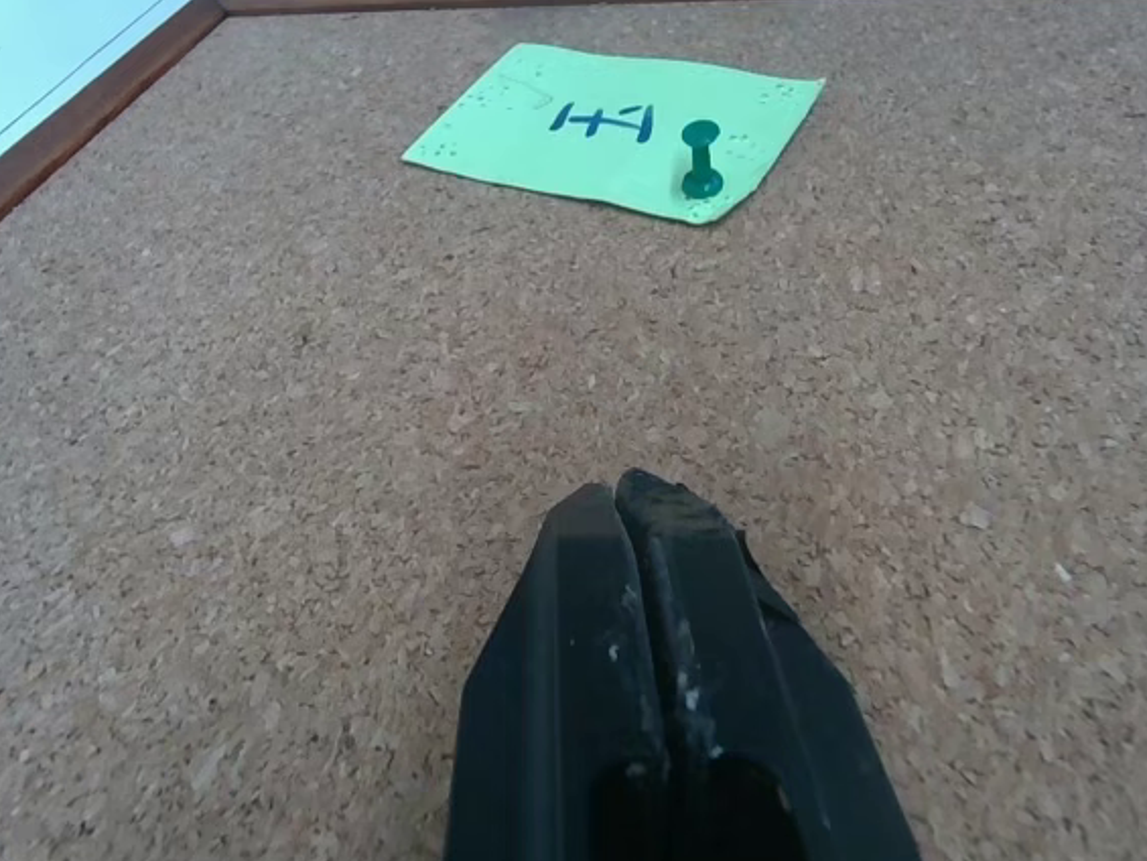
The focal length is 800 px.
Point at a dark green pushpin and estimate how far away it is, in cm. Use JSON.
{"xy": [701, 185], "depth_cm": 14.9}
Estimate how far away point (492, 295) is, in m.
0.14
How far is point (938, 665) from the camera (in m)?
0.09
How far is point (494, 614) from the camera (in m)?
0.10
